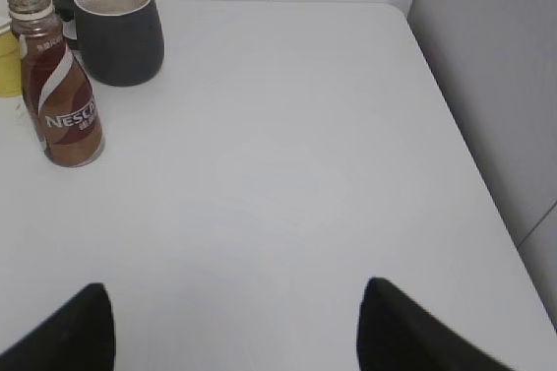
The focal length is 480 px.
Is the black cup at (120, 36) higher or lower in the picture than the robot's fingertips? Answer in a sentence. In the picture, the black cup at (120, 36) appears higher than the robot's fingertips.
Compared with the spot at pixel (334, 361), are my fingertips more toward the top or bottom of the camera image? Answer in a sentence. The fingertips are closer to the top edge than the spot at pixel (334, 361).
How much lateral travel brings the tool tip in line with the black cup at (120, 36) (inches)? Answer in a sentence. In the left-right direction, the black cup at (120, 36) is displaced from the claw by 4 in left.
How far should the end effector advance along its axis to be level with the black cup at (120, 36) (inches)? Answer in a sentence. Only counting the approach direction, the black cup at (120, 36) is forward of the fingertip plane by 16 in.
